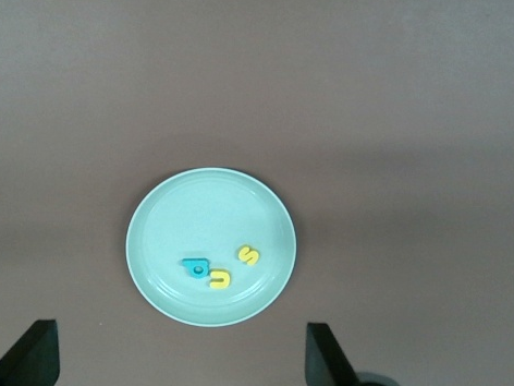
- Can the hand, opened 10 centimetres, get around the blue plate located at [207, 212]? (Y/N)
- N
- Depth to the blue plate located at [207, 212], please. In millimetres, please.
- 502 millimetres
